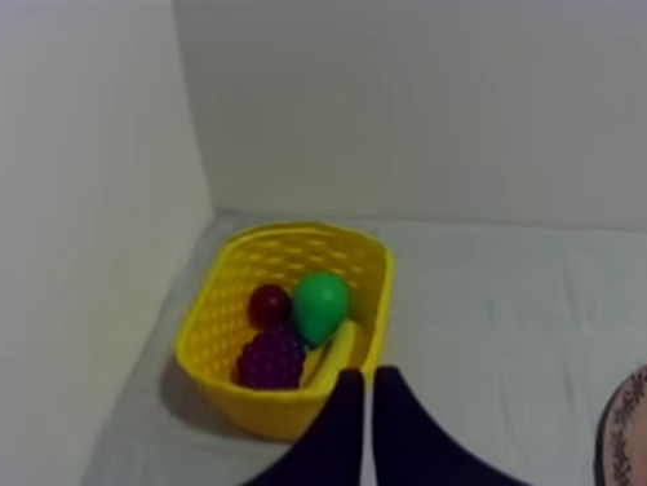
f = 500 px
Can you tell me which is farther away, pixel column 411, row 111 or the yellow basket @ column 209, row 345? pixel column 411, row 111
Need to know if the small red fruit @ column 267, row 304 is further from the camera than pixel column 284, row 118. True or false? false
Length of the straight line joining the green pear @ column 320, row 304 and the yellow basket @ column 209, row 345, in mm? approx. 124 millimeters
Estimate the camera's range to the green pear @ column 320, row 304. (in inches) approx. 20.7 inches
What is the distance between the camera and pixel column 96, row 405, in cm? approx. 48.3 centimeters
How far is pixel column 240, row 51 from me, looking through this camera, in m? approx. 0.627 meters
